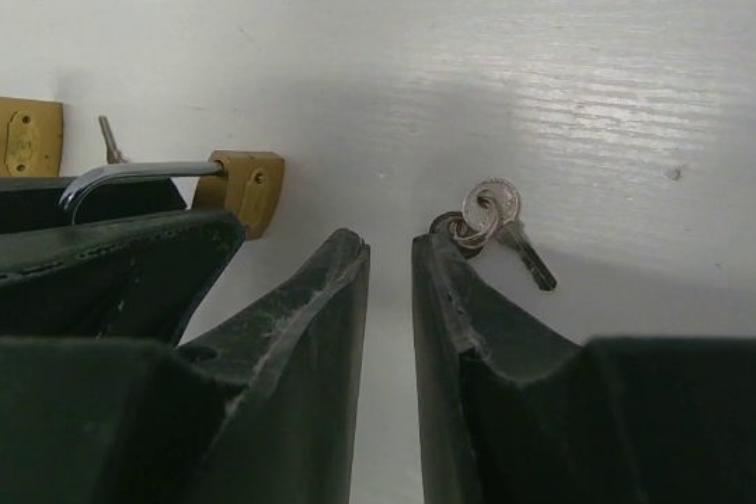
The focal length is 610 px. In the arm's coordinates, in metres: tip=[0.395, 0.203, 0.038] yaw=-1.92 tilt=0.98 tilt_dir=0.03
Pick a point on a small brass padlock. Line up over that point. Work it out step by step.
Small brass padlock: at (243, 190)
Where the gripper would land: (438, 236)
Gap right in the picture ≈ -0.059 m
Gap up in the picture ≈ 0.014 m
Picture right, in the arm's axes = (cos(yaw), sin(yaw)) = (cos(-1.92), sin(-1.92)) = (-0.342, -0.940)
Picture up, in the arm's axes = (-sin(yaw), cos(yaw)) = (0.940, -0.342)
Move = gap right × picture right + gap up × picture up = -0.059 × (-0.342, -0.940) + 0.014 × (0.940, -0.342) = (0.033, 0.051) m
Goal = tip + move = (0.395, 0.203) + (0.033, 0.051) = (0.428, 0.254) m
Distance to move = √(0.033² + 0.051²) = 0.061 m
Lined up before moving (within 0.02 m)? 0.061 ≥ 0.02, so no
